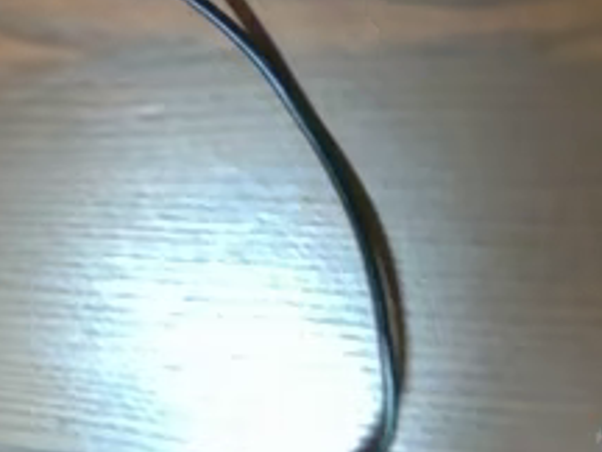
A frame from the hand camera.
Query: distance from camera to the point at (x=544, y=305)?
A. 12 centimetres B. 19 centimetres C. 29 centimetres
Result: C. 29 centimetres
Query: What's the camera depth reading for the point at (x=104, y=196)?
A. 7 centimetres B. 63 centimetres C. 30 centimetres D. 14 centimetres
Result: C. 30 centimetres
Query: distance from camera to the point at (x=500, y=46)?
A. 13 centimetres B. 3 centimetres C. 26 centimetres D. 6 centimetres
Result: C. 26 centimetres
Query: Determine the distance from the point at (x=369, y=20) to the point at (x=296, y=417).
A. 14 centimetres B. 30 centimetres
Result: A. 14 centimetres
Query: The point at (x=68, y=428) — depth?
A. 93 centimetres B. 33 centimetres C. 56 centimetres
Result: B. 33 centimetres
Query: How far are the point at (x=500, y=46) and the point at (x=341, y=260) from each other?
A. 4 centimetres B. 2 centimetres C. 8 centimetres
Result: C. 8 centimetres
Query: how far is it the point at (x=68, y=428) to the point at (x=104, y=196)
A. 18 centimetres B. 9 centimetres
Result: B. 9 centimetres
